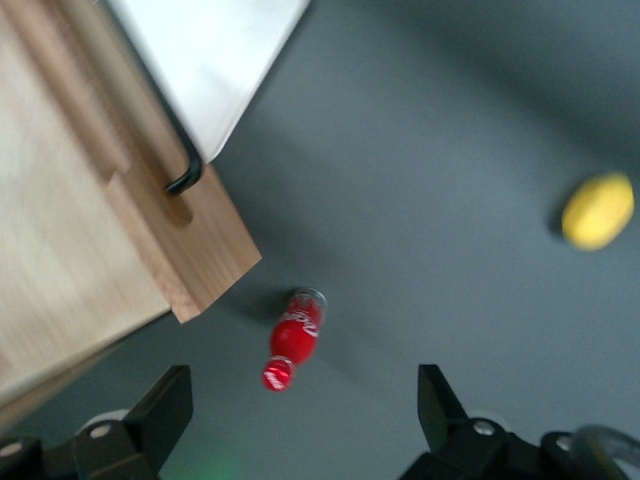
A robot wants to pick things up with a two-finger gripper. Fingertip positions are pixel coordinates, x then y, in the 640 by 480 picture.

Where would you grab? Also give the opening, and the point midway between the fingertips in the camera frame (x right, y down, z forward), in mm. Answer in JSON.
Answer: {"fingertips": [[259, 354], [305, 373]], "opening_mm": 51, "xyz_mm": [-44, 128, 400]}

